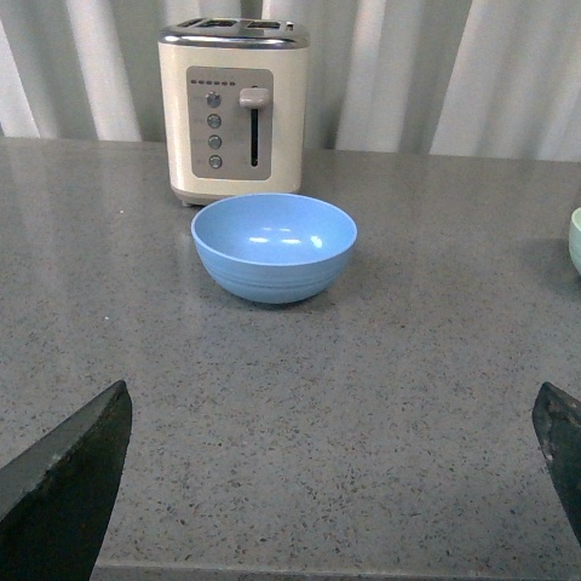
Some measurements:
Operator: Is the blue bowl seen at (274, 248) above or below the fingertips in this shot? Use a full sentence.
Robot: In the shot, the blue bowl seen at (274, 248) is above the fingertips.
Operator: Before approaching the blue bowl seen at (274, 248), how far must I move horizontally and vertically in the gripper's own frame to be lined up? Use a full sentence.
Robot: It's 1.6 cm to the left and 11.6 cm down in the gripper's frame.
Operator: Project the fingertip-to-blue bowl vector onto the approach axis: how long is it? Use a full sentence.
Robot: To be level with the blue bowl, the gripper must still advance 33.5 cm.
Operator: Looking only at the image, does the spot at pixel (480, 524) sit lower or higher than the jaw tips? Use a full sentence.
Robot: The spot at pixel (480, 524) is lower in the image.
